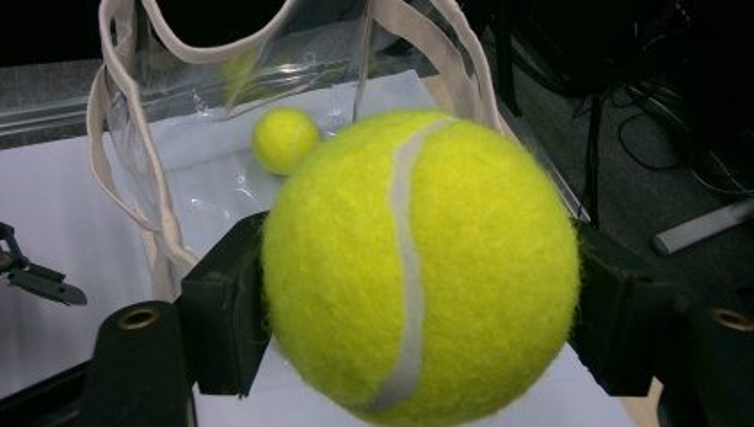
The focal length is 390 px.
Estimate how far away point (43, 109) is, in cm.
113.5
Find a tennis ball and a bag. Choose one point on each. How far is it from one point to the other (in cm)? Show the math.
Tennis ball: at (287, 132), depth ≈ 36.0 cm
Bag: at (344, 59), depth ≈ 39.0 cm
Difference across the image ≈ 9.5 cm
Depth difference = 39.0 − 36.0 = 3.0 cm
Distance = √(difference across the image² + depth difference²) = √(9.5² + 3.0²) = 10.0 cm
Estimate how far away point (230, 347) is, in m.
0.07
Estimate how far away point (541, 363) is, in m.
0.07
